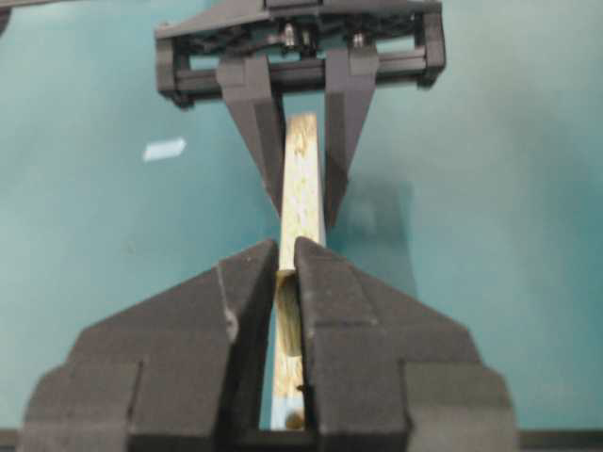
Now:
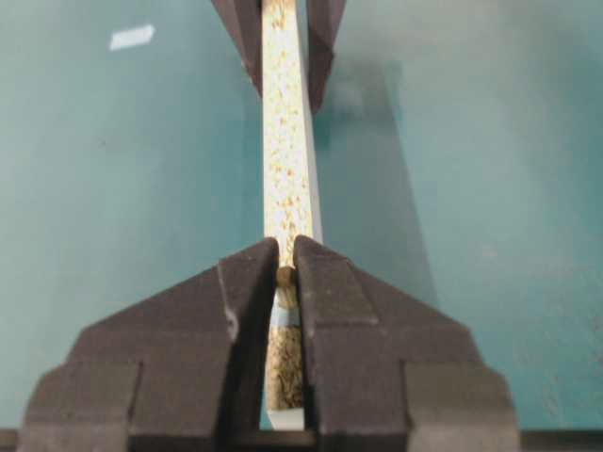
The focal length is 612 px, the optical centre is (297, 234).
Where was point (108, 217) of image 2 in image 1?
hidden
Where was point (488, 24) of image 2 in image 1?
[497, 155]
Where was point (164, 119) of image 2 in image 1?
[186, 227]
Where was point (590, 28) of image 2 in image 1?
[595, 163]
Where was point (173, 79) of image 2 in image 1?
[198, 191]
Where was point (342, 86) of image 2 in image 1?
[357, 205]
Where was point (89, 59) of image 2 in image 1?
[123, 169]
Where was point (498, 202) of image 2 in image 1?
[505, 324]
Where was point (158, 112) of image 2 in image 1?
[181, 220]
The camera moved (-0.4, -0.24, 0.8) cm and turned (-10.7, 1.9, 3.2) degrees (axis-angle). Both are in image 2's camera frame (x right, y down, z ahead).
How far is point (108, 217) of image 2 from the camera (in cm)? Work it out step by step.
Same point in image 1: hidden, so can't triangulate
Estimated depth ≈ 26.9 cm
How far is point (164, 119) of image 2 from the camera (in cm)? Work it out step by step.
Same point in image 1: (186, 227)
Lens distortion: small
Without the rotation = (186, 227) rotated by (10.7, -1.9, -3.2) degrees = (159, 118)
Parallax in x = 159 - 164 = -5 px, too small to triangulate
Estimated depth ≈ 30.6 cm
